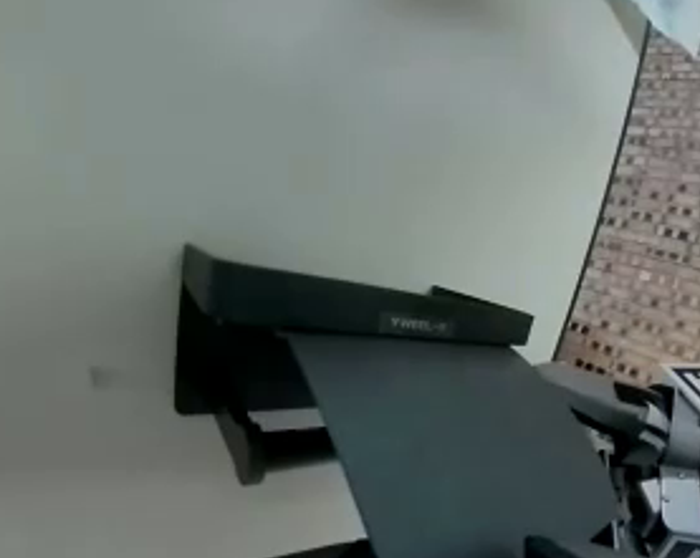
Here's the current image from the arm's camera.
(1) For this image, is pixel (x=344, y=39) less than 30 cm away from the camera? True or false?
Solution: true
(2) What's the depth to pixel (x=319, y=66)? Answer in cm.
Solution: 21.8
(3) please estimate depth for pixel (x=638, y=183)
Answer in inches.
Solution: 62.9
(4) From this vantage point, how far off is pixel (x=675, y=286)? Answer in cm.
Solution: 132.7
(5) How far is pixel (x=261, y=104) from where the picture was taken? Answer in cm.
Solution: 20.9
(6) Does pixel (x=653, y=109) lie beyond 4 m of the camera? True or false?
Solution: false
